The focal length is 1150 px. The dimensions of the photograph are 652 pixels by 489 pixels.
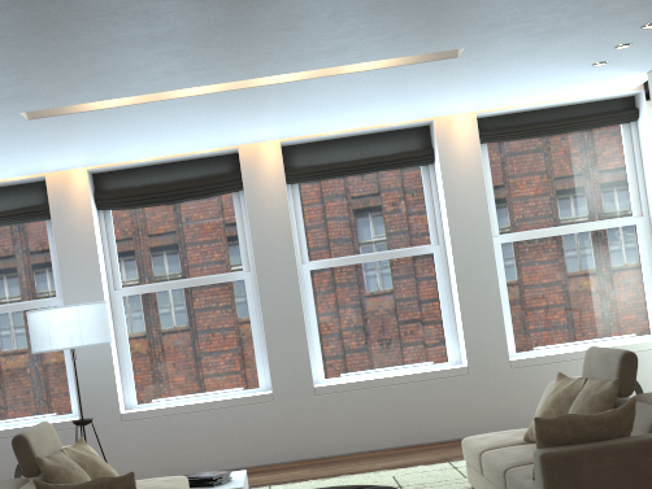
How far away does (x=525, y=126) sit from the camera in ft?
36.8

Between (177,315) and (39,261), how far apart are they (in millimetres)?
1454

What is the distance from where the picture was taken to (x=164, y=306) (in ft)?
36.4

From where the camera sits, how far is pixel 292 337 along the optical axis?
10788 millimetres

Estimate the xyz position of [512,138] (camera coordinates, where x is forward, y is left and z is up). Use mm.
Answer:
(11248, -1767, 1007)

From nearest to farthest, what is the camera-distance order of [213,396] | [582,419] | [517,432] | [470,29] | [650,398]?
[582,419] < [650,398] < [470,29] < [517,432] < [213,396]

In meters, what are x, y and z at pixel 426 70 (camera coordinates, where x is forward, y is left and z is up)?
(8.42, -0.71, 1.24)

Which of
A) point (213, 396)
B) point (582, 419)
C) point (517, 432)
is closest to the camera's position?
point (582, 419)

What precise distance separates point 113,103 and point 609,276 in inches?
216

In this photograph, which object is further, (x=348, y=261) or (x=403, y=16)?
(x=348, y=261)

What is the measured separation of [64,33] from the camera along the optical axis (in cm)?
586

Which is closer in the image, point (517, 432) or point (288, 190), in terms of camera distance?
point (517, 432)

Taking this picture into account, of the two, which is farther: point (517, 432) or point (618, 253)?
point (618, 253)

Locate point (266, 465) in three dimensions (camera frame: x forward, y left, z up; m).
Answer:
(10.72, 0.55, -2.08)

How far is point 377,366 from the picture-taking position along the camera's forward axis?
36.6 ft

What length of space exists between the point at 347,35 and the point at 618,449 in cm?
288

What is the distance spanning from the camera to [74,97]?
747 centimetres

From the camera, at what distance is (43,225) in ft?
36.5

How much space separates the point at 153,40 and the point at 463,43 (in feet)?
7.46

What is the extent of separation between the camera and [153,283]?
11.1 meters

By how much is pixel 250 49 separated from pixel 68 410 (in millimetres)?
5357

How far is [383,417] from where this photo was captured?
35.4ft

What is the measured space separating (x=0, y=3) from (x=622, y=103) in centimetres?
749
